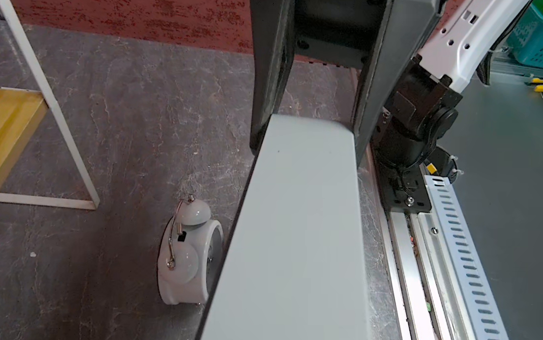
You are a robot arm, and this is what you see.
**For this image, determine the depth of the spot at (324, 138). (Unit: centimeters) No need to be exact. Say it as you would aloud.**
Fifteen centimetres

**For this image, determine the depth of the spot at (118, 216). (Unit: centimeters) No need to be exact. Say it as you would aloud.**
Forty-two centimetres

**For this image, determine the depth of the spot at (440, 249). (Unit: centimeters) No need to be exact. Say it as you would aloud.**
Forty-four centimetres

